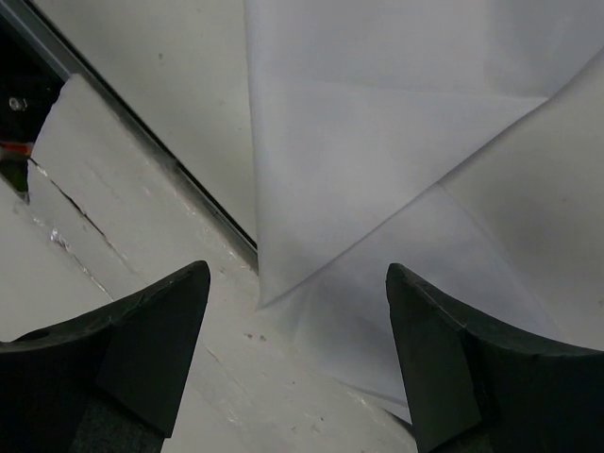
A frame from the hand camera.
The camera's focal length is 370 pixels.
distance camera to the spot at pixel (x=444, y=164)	8 inches
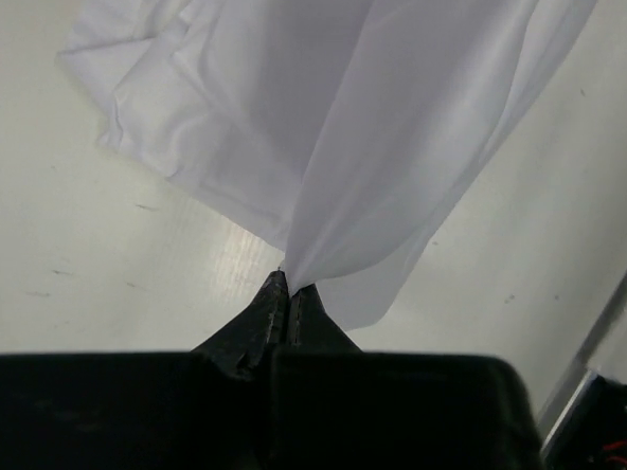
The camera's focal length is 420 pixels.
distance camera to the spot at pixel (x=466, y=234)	13 inches
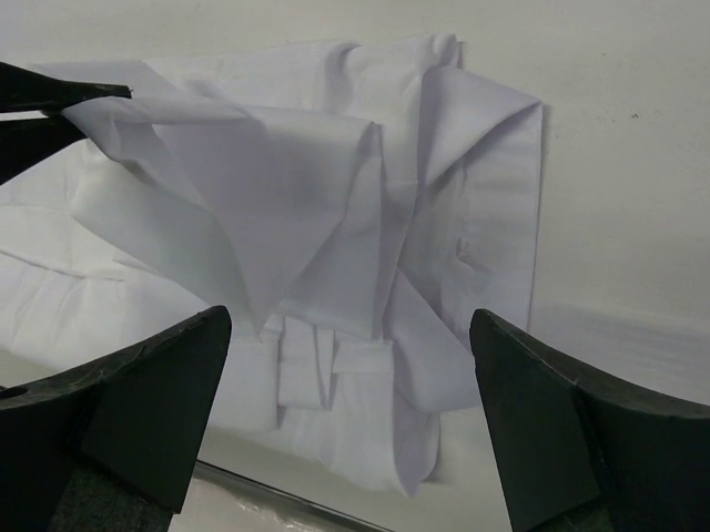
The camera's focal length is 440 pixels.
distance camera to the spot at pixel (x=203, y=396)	5 inches
